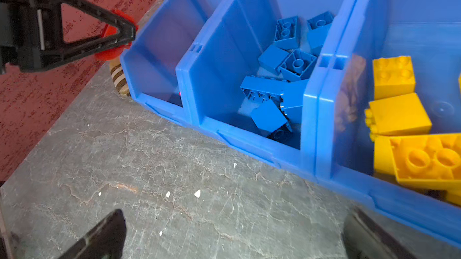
For alignment with the yellow brick at (395, 116), what lateral step should the arm take?
A: right by 145 mm
B: left by 145 mm
Answer: A
If I want the jaws centered on the yellow lego at (395, 81) vertically in the wrist view, how far up or down do I go? (Unit: millimetres) Roughly is fine.
Answer: up by 7 mm
I need the approach-axis distance from the fingertips to the yellow lego at (395, 81).
A: 92 mm
B: 132 mm
C: 189 mm
Answer: B
Distance of the yellow brick at (395, 116) from the lens?
A: 199 mm
B: 127 mm
Answer: A
So is the yellow lego at (395, 81) left of the fingers, or right of them?
A: left
B: right
Answer: B
